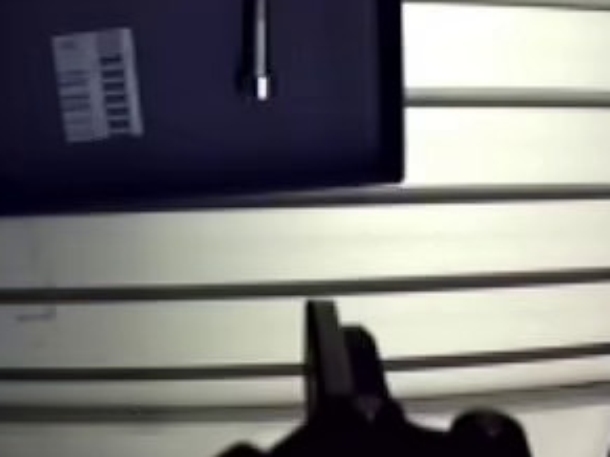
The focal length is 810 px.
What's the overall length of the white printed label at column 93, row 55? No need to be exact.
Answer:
5 centimeters.
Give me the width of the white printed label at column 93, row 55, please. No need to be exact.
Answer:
4 centimeters.
